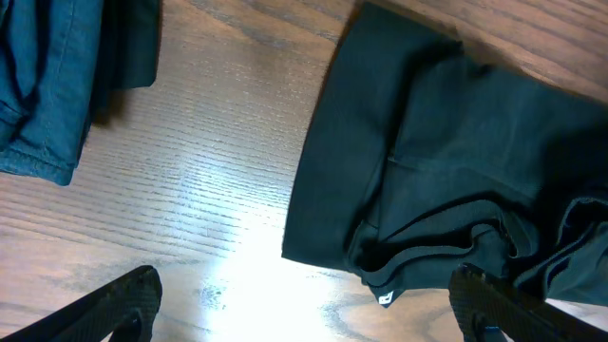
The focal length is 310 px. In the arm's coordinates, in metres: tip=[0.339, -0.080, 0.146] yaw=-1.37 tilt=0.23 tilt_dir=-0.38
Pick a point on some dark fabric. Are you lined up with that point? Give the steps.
Dark fabric: at (452, 170)
Spot straight below the gripper: (279, 162)
Gap right in the image ≈ 0.144 m
Gap up in the image ≈ -0.007 m
Image right, in the arm's axes = (cos(yaw), sin(yaw)) = (cos(-1.37), sin(-1.37)) = (0.199, -0.980)
Image up, in the arm's axes = (-sin(yaw), cos(yaw)) = (0.980, 0.199)
Move = gap right × image right + gap up × image up = 0.144 × (0.199, -0.980) + (-0.007) × (0.980, 0.199) = (0.022, -0.143) m
Target = tip + move = (0.339, -0.080) + (0.022, -0.143) = (0.361, -0.223) m
Length of the move = √(0.022² + (-0.143)²) = 0.145 m
Lined up (within 0.02 m)? 0.145 ≥ 0.02, so no
